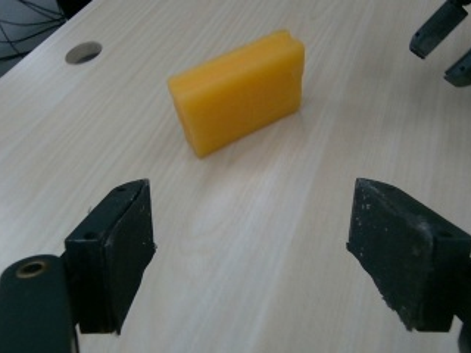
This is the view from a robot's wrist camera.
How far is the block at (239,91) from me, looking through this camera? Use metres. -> 0.244 metres from the camera.
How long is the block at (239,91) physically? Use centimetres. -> Probably 10.8 centimetres.
